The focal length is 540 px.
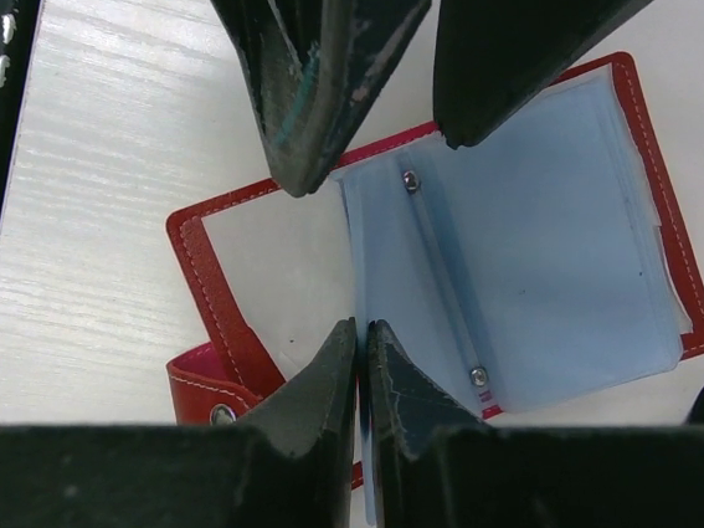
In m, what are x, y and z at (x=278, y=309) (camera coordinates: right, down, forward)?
(-0.023, 0.015, 0.172)

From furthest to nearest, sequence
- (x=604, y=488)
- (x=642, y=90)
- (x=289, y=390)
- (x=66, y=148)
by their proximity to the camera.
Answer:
1. (x=642, y=90)
2. (x=66, y=148)
3. (x=289, y=390)
4. (x=604, y=488)

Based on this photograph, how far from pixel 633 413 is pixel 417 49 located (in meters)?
0.160

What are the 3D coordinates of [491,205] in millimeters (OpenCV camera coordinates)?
(44, -18, 169)

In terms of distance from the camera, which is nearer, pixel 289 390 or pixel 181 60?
pixel 289 390

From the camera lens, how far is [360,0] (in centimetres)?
6.2

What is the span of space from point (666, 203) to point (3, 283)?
0.230m

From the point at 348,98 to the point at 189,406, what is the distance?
0.356 feet

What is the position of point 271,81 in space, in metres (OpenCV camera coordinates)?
(-0.015, -0.034, 0.100)

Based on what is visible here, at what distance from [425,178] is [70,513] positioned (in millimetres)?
150

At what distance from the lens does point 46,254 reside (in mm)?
161

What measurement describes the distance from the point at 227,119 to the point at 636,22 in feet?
0.509

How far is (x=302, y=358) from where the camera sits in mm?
172

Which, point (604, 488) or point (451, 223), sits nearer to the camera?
point (604, 488)

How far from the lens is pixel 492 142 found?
0.550 feet

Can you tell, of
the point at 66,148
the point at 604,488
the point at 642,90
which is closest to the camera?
the point at 604,488

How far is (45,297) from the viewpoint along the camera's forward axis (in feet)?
0.529

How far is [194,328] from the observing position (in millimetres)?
170

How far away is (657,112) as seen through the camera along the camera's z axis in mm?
201

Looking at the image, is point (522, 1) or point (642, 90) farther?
point (642, 90)

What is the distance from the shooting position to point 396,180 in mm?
170

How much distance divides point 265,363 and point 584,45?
0.124 metres

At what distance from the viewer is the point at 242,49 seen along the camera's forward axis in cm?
10.2
